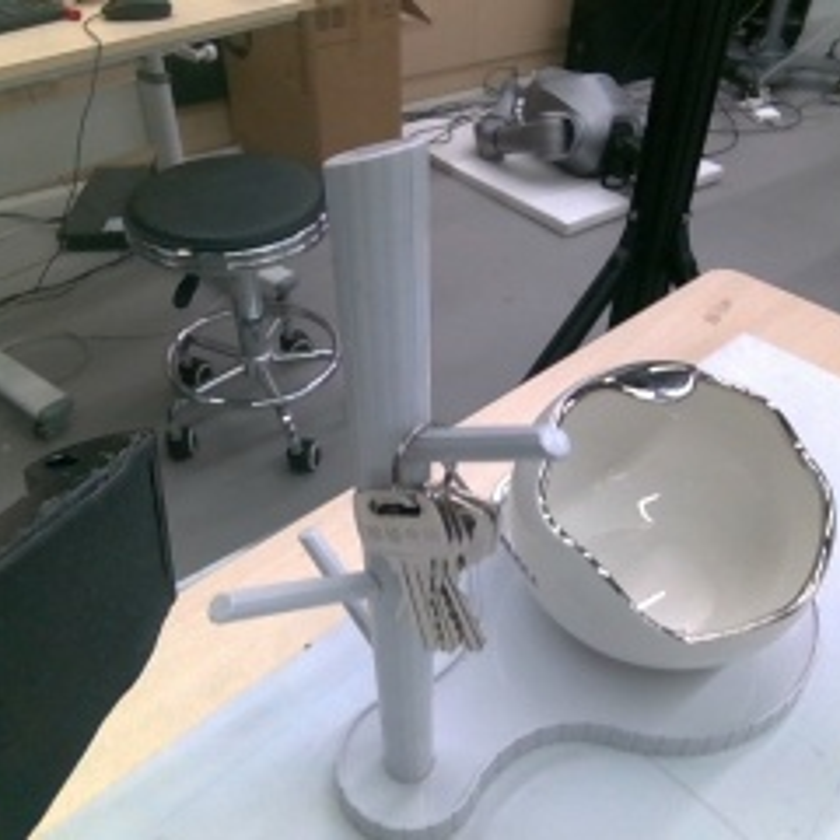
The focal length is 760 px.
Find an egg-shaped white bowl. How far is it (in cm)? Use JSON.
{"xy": [670, 526], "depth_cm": 36.6}
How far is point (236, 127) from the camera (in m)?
2.411
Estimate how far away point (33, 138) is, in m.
1.503
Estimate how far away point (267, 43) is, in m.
2.054
